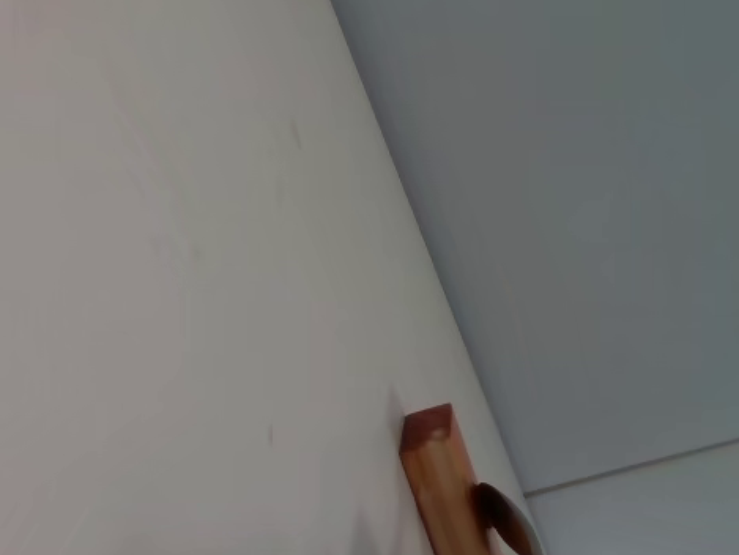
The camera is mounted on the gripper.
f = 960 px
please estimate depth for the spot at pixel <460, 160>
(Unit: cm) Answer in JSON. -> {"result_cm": 52.9}
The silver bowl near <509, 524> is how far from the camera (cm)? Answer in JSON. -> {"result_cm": 27.5}
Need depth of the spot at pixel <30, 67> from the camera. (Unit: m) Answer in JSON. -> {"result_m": 0.127}
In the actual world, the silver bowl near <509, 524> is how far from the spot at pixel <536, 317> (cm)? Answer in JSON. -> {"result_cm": 31.7}
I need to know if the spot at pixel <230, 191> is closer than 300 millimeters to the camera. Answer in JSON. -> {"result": true}
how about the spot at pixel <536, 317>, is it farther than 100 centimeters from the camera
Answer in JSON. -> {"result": false}
